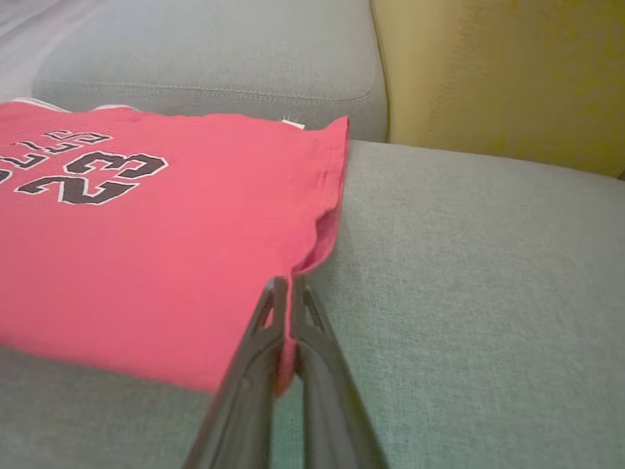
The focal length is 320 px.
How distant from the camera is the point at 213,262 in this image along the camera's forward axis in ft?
0.576

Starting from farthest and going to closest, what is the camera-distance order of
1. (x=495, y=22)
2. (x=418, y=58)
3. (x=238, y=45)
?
(x=238, y=45)
(x=418, y=58)
(x=495, y=22)

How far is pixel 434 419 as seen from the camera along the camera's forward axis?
156 millimetres

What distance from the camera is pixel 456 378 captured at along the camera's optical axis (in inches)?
6.73

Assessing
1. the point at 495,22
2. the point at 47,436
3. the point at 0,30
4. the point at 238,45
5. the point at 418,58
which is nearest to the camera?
the point at 47,436

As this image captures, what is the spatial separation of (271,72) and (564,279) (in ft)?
1.368

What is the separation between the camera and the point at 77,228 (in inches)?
7.33

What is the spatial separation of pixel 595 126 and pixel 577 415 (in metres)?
0.372

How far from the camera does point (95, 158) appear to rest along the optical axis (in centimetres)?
25.3

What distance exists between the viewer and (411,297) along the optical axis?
20.0 centimetres

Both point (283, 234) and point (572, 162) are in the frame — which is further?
point (572, 162)

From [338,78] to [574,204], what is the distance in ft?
1.083

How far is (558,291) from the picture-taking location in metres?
0.220

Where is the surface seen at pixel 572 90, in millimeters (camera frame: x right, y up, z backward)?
(277, 154, -369)

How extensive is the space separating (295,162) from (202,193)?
8.3cm

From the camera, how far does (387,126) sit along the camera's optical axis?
51.9 centimetres

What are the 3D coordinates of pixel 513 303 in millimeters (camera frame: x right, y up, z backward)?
(125, -44, -208)

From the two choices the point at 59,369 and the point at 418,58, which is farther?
the point at 418,58

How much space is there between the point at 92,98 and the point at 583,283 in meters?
0.595

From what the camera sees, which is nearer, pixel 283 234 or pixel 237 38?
pixel 283 234

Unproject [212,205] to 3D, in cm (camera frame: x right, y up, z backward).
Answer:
(-6.9, 2.0, -21.9)

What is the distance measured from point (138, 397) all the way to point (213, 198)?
0.134m

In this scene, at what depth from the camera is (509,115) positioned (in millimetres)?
399
